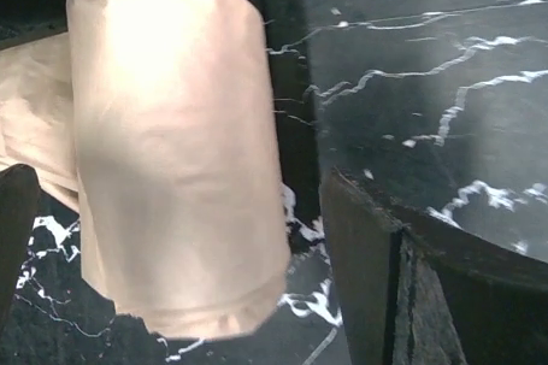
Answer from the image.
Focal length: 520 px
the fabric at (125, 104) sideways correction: 0.5 inches left.
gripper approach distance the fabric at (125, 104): 0.6 inches.
